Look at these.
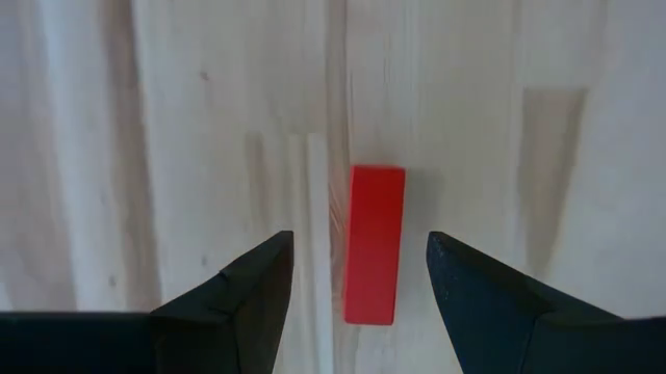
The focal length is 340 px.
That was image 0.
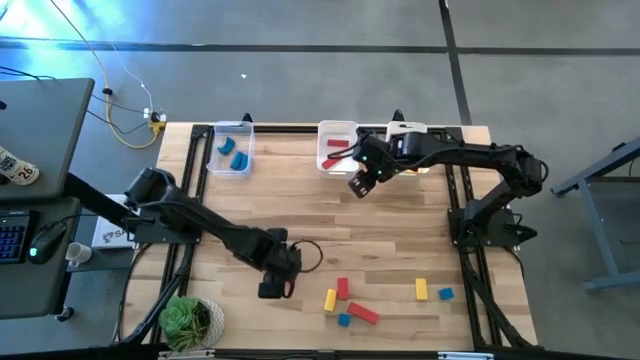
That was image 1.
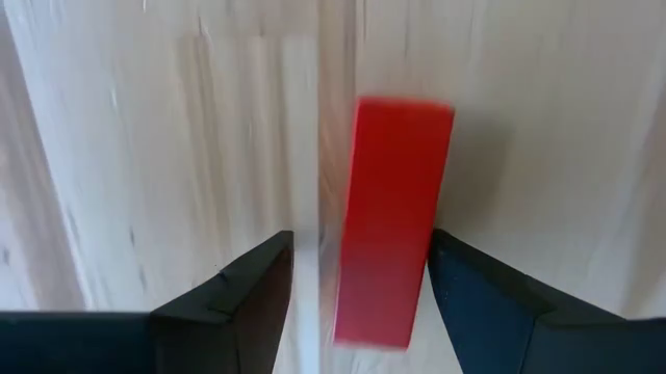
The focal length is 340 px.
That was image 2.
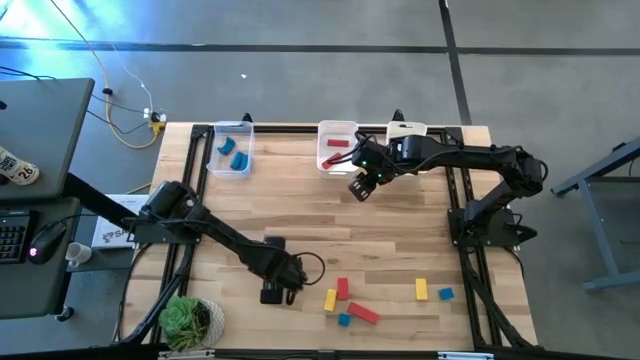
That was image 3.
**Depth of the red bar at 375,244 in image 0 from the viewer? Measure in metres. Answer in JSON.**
{"result_m": 0.141}

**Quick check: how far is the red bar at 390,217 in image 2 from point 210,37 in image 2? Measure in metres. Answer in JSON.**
{"result_m": 0.069}

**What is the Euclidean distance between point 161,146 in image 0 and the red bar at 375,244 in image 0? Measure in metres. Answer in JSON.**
{"result_m": 0.114}

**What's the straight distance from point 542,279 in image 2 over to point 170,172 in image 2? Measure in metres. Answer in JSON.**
{"result_m": 0.126}

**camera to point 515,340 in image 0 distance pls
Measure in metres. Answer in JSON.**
{"result_m": 0.064}

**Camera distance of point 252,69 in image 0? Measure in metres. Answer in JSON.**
{"result_m": 0.160}

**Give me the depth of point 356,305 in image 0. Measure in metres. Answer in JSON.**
{"result_m": 0.145}

